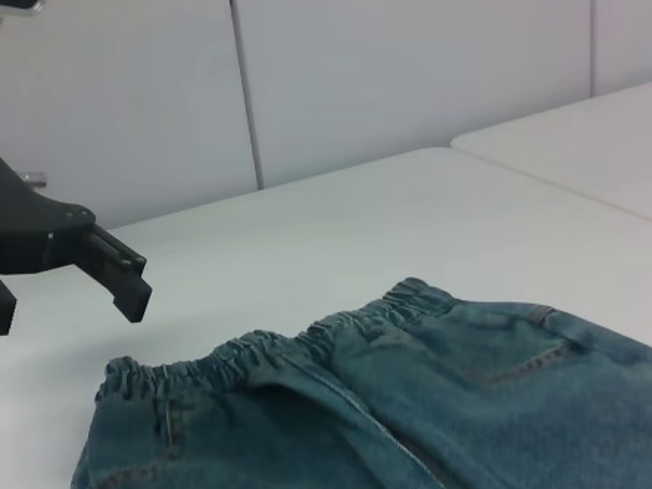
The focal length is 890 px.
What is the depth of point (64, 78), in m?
0.831
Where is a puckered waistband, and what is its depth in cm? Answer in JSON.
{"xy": [412, 299], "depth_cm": 61.6}
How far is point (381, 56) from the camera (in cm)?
90.4
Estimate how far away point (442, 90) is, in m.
0.937
